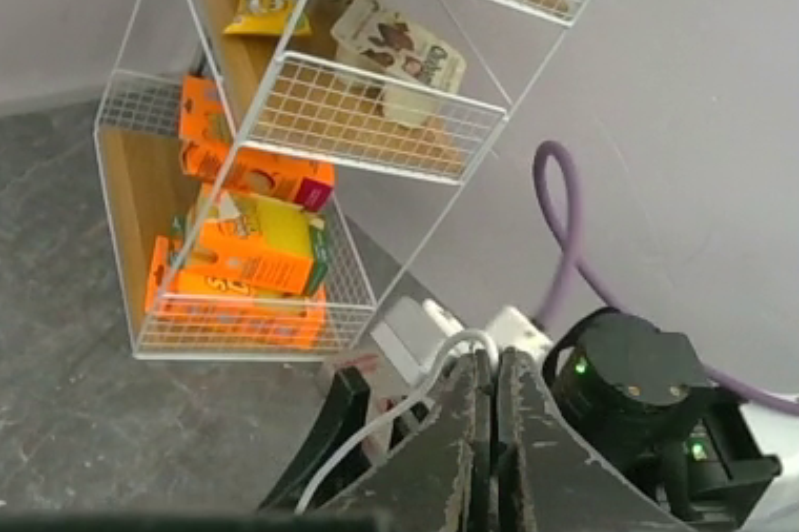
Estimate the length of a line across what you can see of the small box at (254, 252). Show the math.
Real span ≈ 8.2 cm
Opposite edges: (247, 282), (268, 198)
Span in the image = √((268 − 247)² + (282 − 198)²) = 87 px
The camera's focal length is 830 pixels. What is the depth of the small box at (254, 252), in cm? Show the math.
Distance = focal length × real span / span in the image = 830 × 8.2 / 87 = 78.2 cm
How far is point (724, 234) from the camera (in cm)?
82.6
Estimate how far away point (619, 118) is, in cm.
83.3
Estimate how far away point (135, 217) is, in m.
0.79
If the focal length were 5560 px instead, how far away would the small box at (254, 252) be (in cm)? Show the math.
Distance = focal length × real span / span in the image = 5560 × 8.2 / 87 = 524.0 cm
